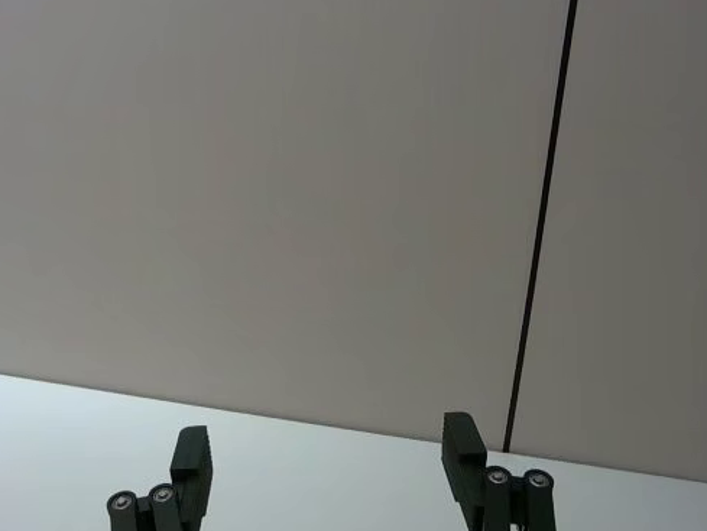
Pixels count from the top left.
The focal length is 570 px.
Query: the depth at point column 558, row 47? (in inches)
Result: 12.7 inches
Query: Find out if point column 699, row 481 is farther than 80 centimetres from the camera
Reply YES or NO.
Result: NO
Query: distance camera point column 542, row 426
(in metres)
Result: 0.403 metres
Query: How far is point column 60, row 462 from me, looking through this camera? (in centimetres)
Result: 38.4 centimetres
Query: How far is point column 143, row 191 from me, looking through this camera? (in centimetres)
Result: 40.4 centimetres
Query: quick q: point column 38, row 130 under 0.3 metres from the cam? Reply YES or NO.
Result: NO
